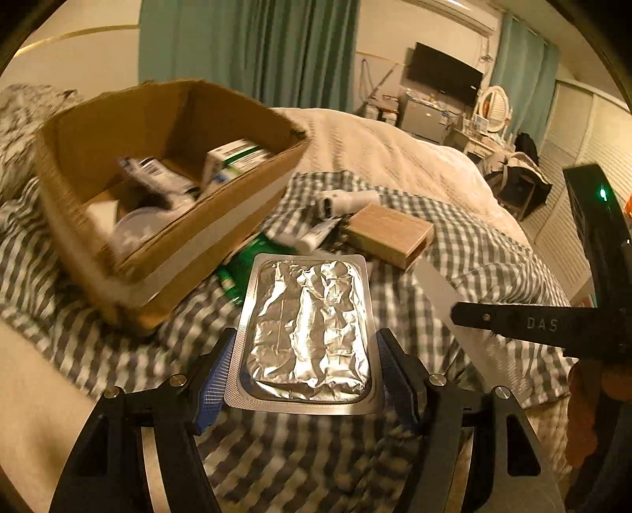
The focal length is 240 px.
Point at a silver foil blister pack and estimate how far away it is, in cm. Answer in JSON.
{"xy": [306, 353], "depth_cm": 10.4}
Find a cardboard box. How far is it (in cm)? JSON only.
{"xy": [172, 122], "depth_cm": 28.7}
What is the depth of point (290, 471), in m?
0.12
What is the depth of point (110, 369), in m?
0.14
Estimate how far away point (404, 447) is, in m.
0.14
